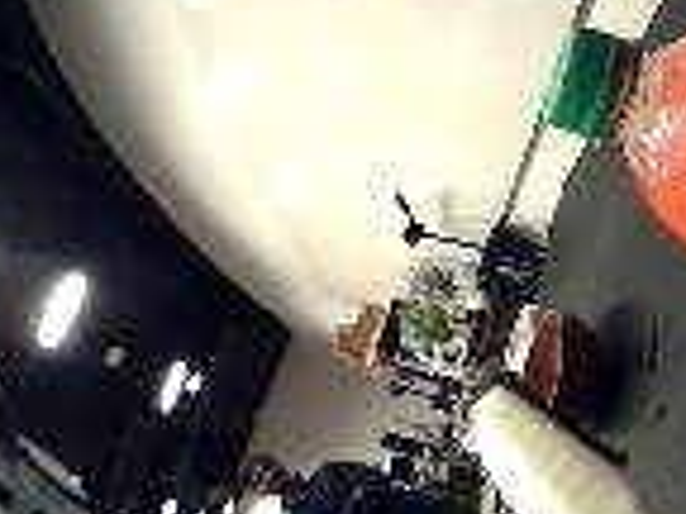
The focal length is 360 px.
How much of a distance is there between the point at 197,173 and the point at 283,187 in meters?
0.788

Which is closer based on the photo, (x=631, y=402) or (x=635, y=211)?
(x=631, y=402)

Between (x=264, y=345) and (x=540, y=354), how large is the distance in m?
5.976

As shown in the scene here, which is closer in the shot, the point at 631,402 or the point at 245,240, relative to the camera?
the point at 631,402

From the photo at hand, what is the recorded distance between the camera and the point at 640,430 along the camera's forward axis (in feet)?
0.930

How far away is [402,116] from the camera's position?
3.611 feet

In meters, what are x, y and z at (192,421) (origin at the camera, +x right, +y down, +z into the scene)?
(-2.063, 2.141, 4.771)

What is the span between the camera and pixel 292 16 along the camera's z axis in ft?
3.181

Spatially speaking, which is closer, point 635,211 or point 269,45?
point 635,211

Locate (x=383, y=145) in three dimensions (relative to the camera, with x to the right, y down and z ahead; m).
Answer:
(0.130, -0.392, 1.268)

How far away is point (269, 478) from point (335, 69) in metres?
1.780

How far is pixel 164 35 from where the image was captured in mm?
1351

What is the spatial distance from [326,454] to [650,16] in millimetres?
6113

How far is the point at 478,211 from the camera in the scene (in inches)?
52.60

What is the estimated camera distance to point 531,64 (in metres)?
0.720

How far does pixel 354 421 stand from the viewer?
5.528 metres

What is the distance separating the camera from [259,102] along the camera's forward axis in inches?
55.65

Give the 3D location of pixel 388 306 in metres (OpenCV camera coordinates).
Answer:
(0.334, 0.390, 2.878)

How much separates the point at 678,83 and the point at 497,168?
114.1 cm

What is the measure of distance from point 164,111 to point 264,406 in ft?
17.035

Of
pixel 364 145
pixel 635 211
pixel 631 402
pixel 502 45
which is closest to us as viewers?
pixel 631 402

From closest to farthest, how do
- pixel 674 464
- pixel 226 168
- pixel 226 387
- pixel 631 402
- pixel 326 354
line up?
pixel 674 464 < pixel 631 402 < pixel 226 168 < pixel 226 387 < pixel 326 354

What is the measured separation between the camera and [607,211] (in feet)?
1.810
